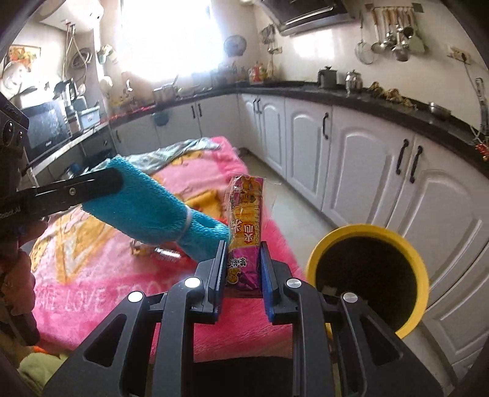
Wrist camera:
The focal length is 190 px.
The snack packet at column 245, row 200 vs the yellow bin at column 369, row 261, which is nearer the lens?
snack packet
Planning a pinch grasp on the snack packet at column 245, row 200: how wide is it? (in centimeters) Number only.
1.9
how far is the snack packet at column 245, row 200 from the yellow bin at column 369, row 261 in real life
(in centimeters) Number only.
40.6
